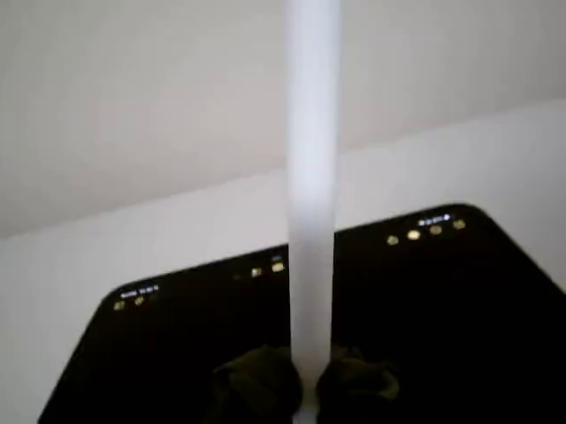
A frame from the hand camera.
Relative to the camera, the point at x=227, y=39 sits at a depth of eight inches.
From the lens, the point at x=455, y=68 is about nine inches away.
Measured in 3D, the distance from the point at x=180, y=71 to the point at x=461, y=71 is eight inches.
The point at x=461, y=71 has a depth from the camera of nine inches.
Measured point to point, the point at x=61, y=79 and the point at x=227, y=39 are five inches apart.
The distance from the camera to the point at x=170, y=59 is nine inches.
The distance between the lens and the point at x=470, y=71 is nine inches.
